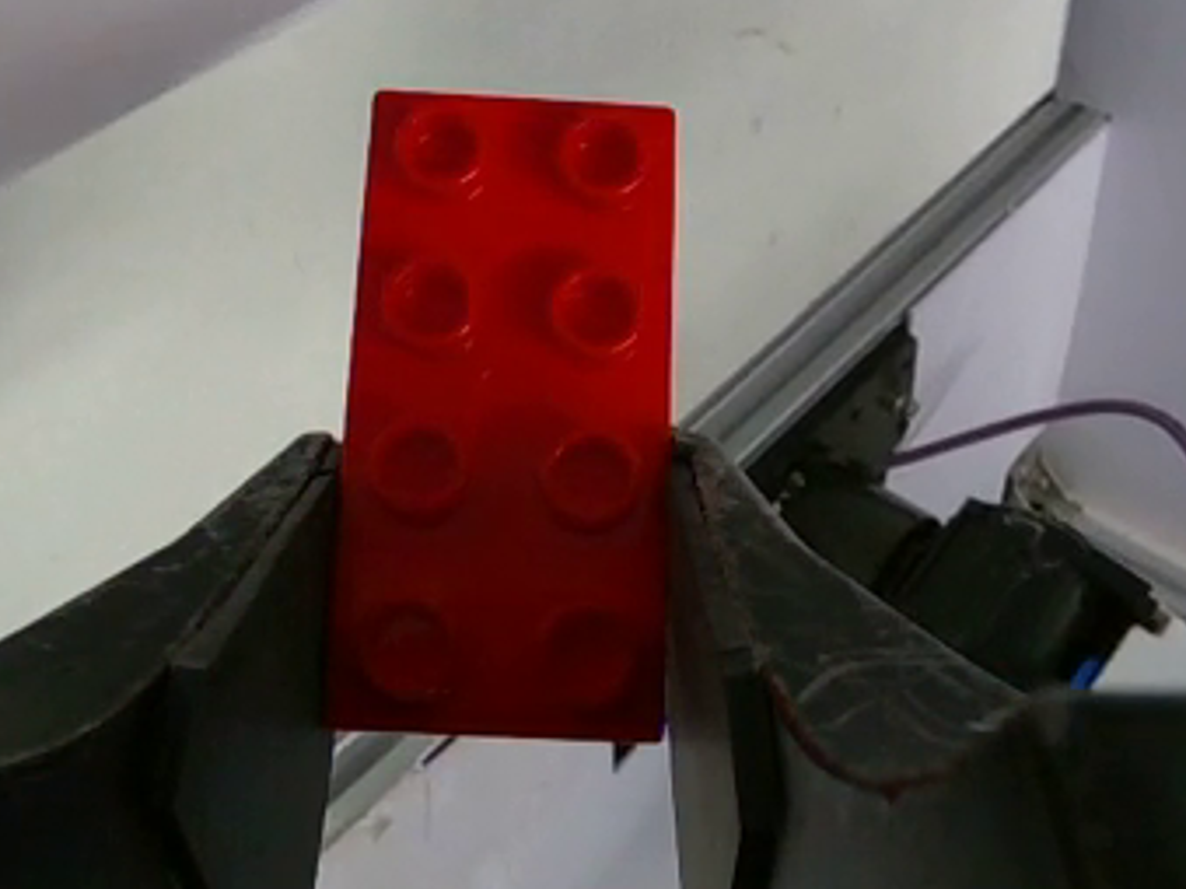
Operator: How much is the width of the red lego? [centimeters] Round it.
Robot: 3 centimetres
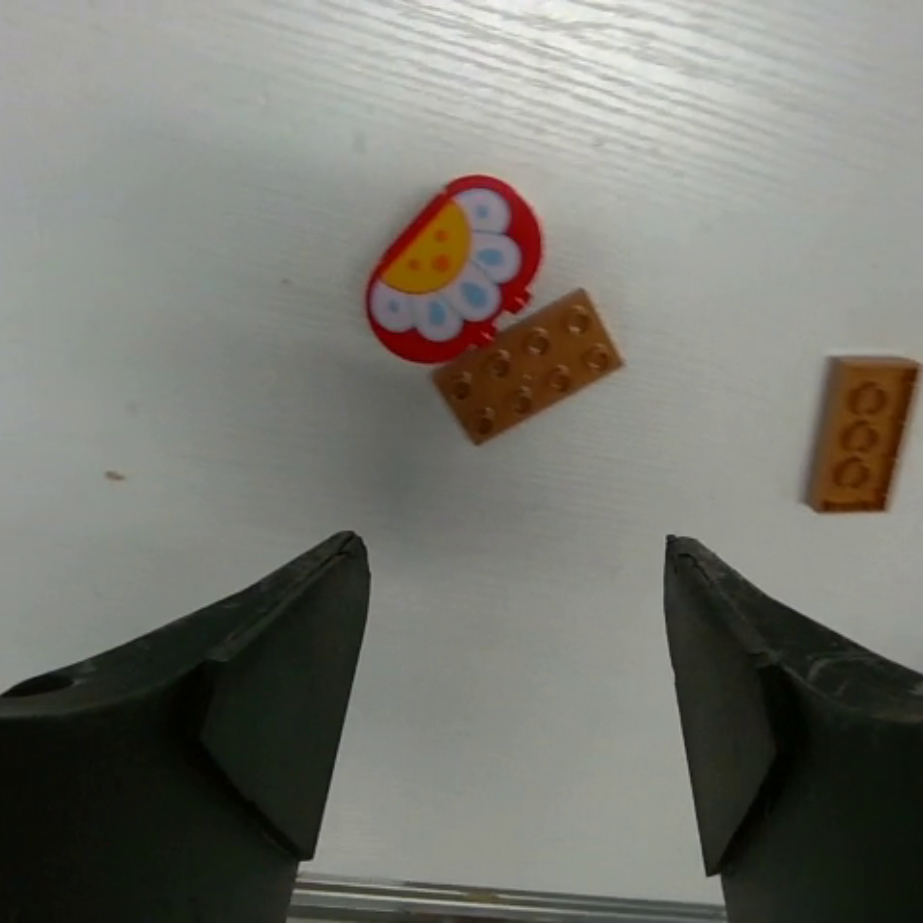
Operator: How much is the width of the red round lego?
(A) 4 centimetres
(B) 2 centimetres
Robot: A
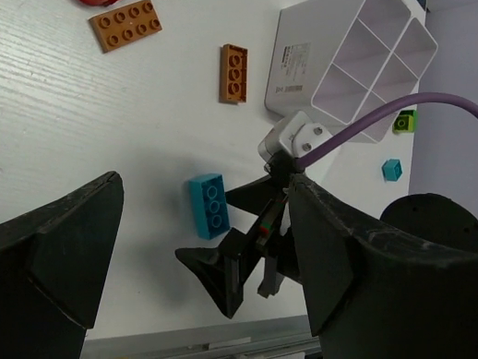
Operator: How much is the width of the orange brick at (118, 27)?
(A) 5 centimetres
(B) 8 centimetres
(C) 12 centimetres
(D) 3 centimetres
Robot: D
